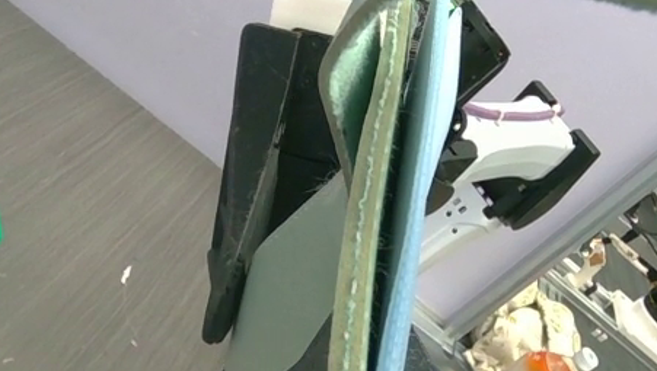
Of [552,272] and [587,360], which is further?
[552,272]

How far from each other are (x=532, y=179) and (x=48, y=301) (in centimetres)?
48.9

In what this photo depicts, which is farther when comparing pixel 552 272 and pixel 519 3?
pixel 552 272

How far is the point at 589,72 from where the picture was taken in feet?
2.622

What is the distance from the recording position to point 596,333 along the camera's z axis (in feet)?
4.711

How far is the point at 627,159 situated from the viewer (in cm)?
83.1

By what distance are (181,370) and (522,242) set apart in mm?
529

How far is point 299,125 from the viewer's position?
0.814ft

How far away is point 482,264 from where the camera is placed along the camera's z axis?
96.1 cm

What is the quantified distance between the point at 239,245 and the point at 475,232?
449 mm

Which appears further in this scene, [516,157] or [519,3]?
[519,3]

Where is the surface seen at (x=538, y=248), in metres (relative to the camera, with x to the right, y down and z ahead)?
(0.317, 0.094, 0.925)

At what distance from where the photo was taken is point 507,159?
48.0cm

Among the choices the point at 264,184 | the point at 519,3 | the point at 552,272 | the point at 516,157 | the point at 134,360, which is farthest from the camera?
the point at 552,272

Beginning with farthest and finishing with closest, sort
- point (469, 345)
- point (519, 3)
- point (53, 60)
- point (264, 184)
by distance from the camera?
point (469, 345)
point (53, 60)
point (519, 3)
point (264, 184)

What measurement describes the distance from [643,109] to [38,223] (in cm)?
74.3

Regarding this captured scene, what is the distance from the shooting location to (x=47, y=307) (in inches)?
25.11

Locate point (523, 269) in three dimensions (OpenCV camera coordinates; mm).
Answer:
(298, 129, 935)

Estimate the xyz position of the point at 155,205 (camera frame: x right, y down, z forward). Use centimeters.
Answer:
(-22.1, 2.8, 82.8)

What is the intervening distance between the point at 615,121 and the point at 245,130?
71.0 cm

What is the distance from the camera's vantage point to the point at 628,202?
0.840m

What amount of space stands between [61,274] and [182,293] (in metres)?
0.138

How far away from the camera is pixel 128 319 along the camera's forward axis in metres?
0.684
